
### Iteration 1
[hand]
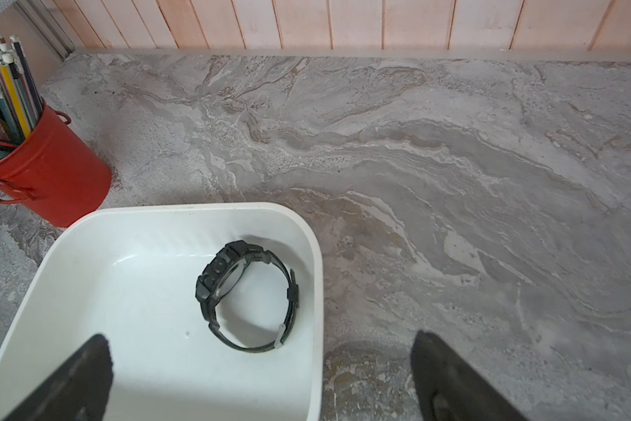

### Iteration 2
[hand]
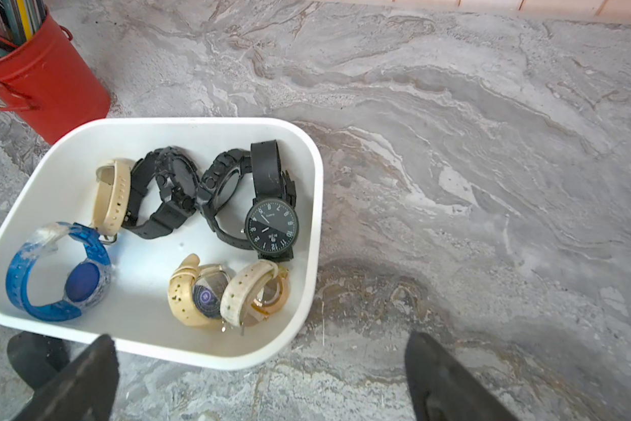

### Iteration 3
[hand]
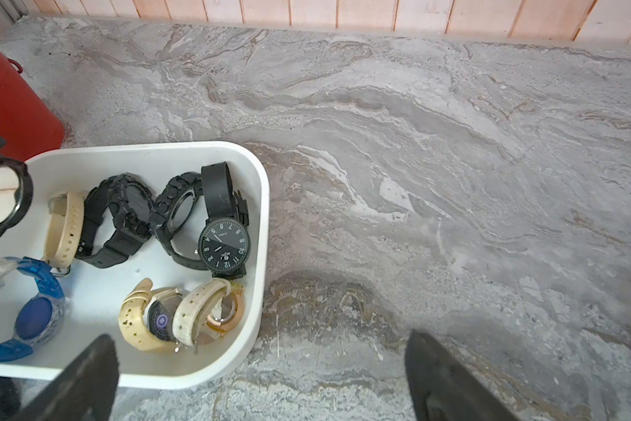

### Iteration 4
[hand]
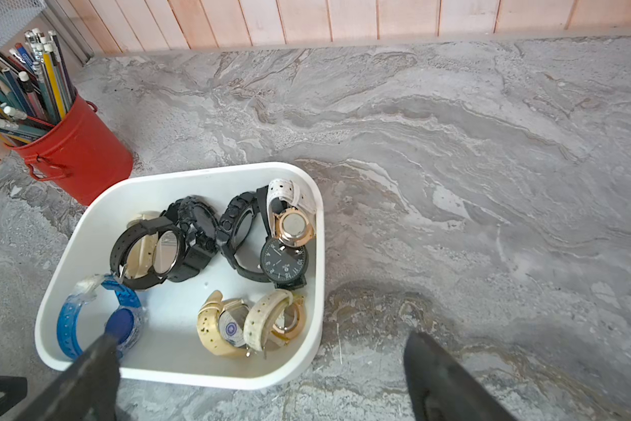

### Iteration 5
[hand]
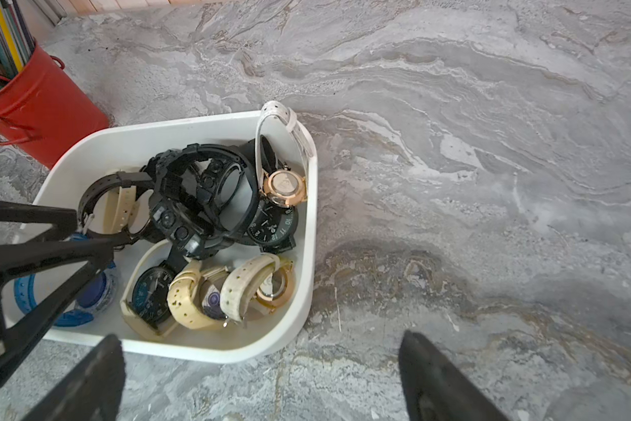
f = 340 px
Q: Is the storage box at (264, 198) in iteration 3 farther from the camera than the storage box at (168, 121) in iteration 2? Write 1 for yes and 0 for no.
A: 0
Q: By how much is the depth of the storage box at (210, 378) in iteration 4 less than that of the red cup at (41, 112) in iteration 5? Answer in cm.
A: 13.3
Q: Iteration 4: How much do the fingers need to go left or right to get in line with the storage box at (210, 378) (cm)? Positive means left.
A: 3.6
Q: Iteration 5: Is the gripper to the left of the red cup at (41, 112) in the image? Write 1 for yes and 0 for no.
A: 0
